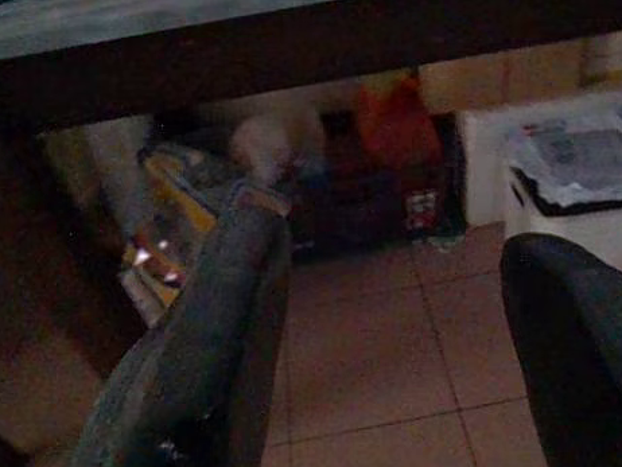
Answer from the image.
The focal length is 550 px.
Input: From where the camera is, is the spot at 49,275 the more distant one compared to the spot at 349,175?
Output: No.
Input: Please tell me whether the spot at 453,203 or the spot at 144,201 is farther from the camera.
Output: The spot at 453,203.
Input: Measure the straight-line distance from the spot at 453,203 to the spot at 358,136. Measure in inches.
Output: 10 inches.
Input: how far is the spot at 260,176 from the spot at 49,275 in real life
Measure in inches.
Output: 19 inches.
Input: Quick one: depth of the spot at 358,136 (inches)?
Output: 42 inches.
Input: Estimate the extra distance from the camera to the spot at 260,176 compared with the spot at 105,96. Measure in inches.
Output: 22 inches.
